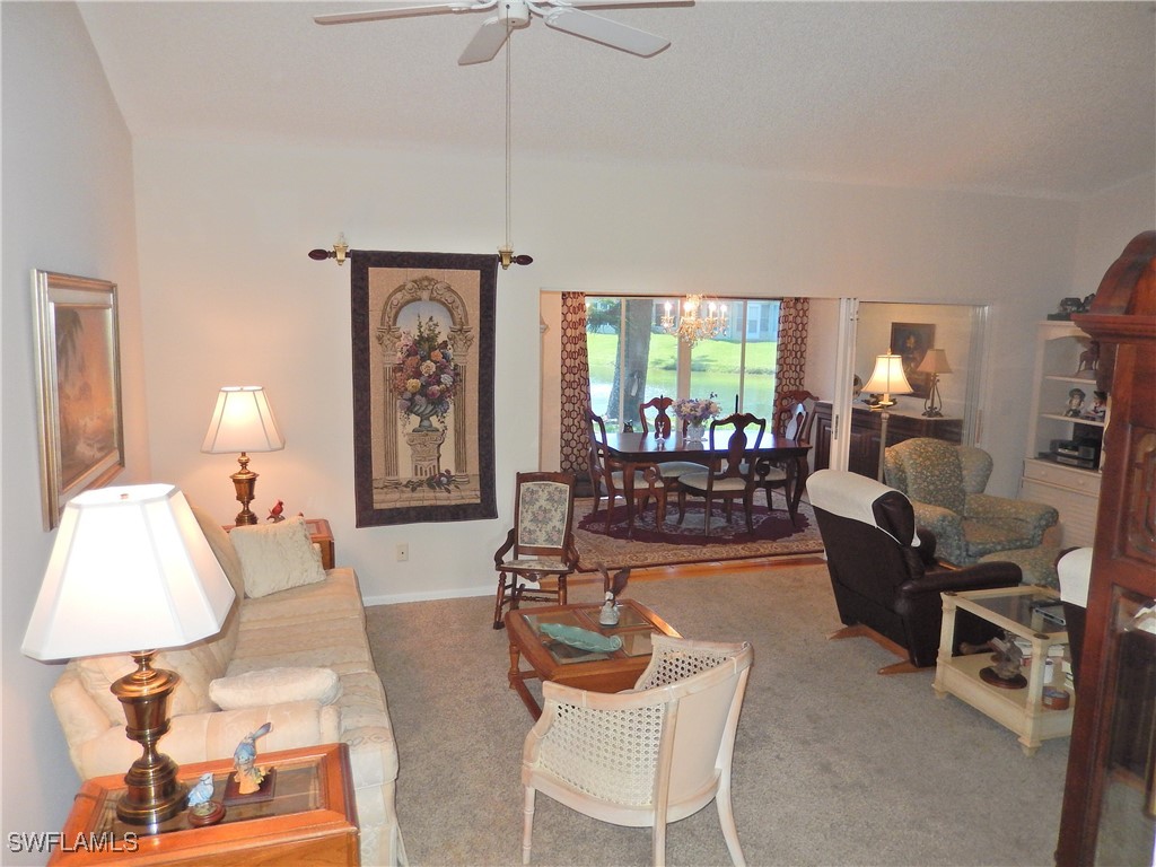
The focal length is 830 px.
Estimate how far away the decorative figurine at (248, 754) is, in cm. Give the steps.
Edge pixels: (259, 726), (250, 794)
True size ~ 18.9 cm
Apparent size = sqrt((259 - 250)**2 + (794 - 726)**2) = 69 px
Depth = focal length * true size / apparent size = 830 * 18.9 / 69 = 227.3 cm
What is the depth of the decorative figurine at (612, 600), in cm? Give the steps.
Edge pixels: (618, 569), (614, 626)
True size ~ 27.3 cm
Apparent size = sqrt((618 - 614)**2 + (626 - 569)**2) = 57 px
Depth = focal length * true size / apparent size = 830 * 27.3 / 57 = 397.5 cm
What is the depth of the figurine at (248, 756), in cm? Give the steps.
Edge pixels: (259, 726), (250, 794)
True size ~ 18.9 cm
Apparent size = sqrt((259 - 250)**2 + (794 - 726)**2) = 69 px
Depth = focal length * true size / apparent size = 830 * 18.9 / 69 = 227.3 cm
